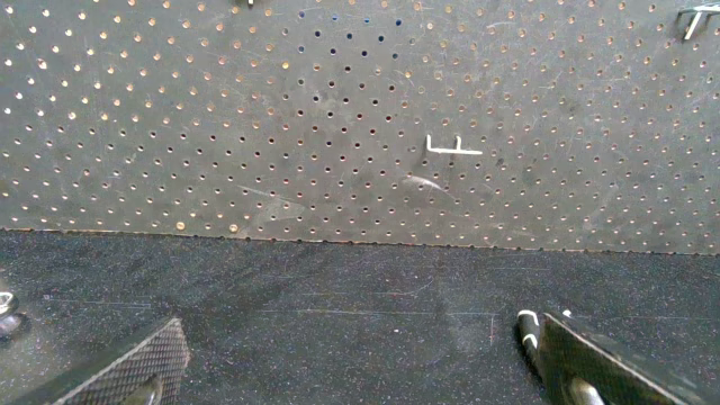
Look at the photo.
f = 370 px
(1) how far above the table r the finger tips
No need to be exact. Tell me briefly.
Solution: The drop is 15cm.
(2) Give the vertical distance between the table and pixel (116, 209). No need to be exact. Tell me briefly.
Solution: Its height is 3cm.
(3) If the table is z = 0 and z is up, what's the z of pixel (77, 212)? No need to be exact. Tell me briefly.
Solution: It's 2cm up.
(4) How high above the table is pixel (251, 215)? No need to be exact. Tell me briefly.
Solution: Its height is 3cm.
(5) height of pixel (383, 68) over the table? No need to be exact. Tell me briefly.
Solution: Its height is 17cm.
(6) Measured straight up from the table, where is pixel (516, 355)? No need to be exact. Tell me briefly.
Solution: Its height is 0cm.
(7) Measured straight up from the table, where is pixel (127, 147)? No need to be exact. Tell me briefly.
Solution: Its height is 9cm.
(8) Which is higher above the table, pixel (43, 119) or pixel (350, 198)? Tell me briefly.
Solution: It's pixel (43, 119).
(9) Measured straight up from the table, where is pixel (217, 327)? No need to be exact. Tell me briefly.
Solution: It's 0cm up.
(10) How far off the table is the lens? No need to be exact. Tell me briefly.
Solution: The camera is at 23cm.
